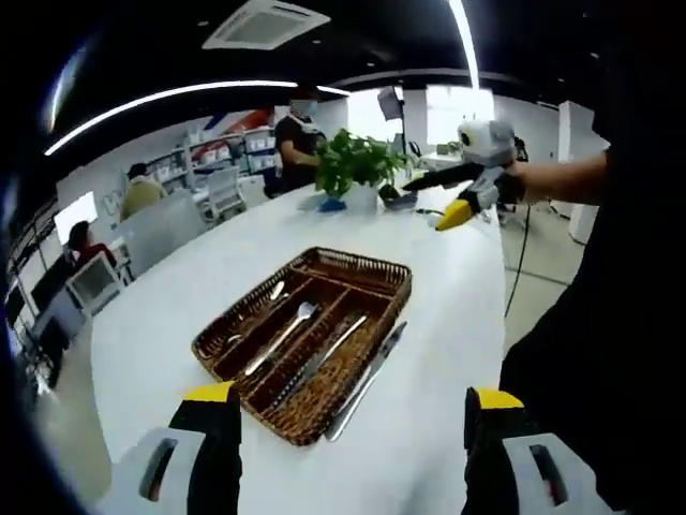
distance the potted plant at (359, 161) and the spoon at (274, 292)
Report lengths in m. Around 0.512 m.
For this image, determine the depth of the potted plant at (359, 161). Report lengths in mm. The potted plant at (359, 161) sits about 680 mm away.
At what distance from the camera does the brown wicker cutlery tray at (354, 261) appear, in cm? 48.4 cm.
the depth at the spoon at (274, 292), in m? I'd estimate 0.441 m.
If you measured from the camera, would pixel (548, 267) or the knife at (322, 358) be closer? The knife at (322, 358), by the look of it.
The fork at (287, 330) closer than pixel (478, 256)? yes
